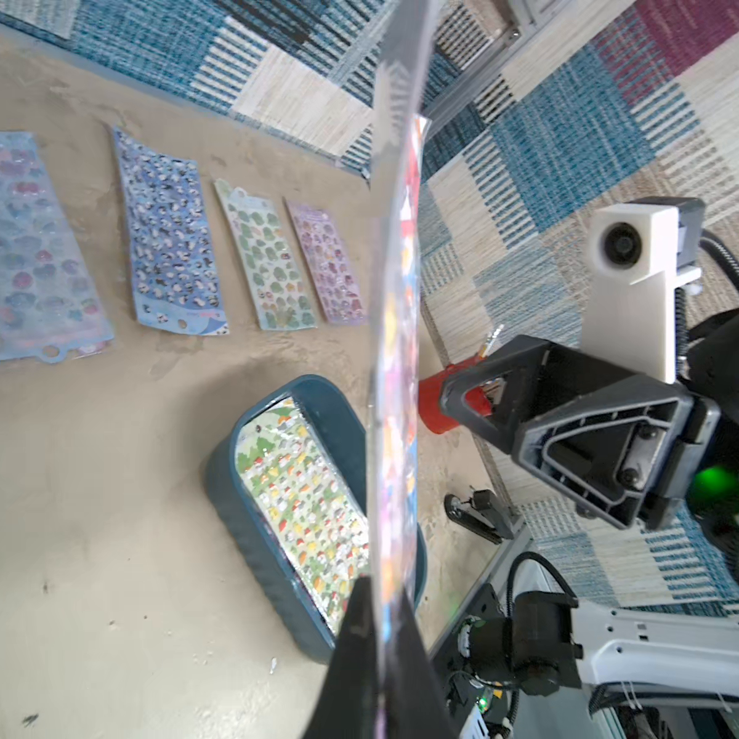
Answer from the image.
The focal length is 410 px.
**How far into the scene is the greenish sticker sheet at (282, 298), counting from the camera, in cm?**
53.2 cm

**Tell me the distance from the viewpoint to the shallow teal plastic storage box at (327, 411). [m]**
0.477 m

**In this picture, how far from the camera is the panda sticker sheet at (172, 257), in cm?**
43.7 cm

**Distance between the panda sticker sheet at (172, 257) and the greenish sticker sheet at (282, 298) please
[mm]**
137 mm

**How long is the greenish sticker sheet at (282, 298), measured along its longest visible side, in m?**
0.190 m

